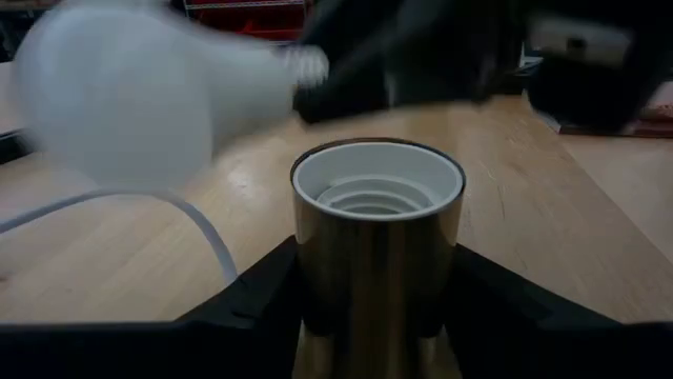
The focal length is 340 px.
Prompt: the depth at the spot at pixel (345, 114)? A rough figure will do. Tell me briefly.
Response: Around 13cm.

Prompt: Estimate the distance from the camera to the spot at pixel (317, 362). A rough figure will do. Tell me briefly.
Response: 9cm from the camera.

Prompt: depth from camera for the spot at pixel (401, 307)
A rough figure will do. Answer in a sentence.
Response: It's about 7cm away.

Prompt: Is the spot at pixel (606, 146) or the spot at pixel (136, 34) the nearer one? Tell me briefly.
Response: The spot at pixel (136, 34), it seems.

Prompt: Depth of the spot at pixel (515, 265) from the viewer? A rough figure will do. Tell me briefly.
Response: 14cm, roughly.

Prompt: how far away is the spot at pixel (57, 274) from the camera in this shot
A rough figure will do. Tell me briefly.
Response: Roughly 15cm.

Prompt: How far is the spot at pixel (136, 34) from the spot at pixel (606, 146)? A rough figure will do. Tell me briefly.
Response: Roughly 31cm in a straight line.

